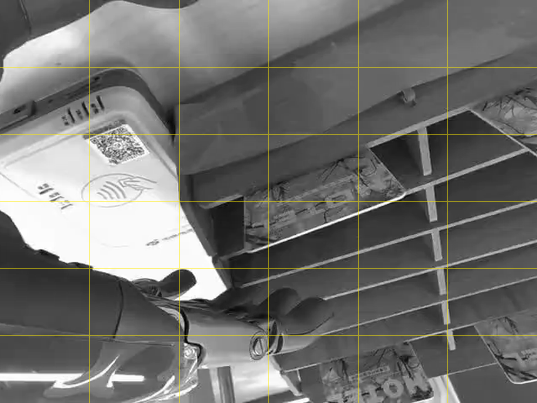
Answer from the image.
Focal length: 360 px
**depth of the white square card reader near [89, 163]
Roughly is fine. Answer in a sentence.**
The distance from the camera to the white square card reader near [89, 163] is 17 cm.

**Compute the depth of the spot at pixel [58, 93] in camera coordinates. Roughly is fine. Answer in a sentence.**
The distance from the camera to the spot at pixel [58, 93] is 16 cm.

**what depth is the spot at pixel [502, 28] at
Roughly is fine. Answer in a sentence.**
The camera sees the spot at pixel [502, 28] at a depth of 15 cm.

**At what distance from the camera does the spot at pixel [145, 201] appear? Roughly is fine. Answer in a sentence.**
The spot at pixel [145, 201] has a depth from the camera of 20 cm.

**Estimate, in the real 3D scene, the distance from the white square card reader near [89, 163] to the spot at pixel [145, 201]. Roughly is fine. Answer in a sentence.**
The 3D distance between the white square card reader near [89, 163] and the spot at pixel [145, 201] comes to 4 cm.

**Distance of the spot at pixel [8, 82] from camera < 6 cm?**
nope

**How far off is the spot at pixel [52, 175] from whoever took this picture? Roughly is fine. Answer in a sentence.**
The estimated depth of the spot at pixel [52, 175] from the camera is 17 cm.

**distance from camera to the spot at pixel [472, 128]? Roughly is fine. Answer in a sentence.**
Looking through the camera, the spot at pixel [472, 128] is about 16 cm away.

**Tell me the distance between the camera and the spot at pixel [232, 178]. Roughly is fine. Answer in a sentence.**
Seen from the camera, the spot at pixel [232, 178] lies at a depth of 15 cm.

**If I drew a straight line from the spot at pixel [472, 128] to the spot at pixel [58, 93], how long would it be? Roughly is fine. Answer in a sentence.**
The estimated distance from the spot at pixel [58, 93] to the spot at pixel [472, 128] is 18 cm.

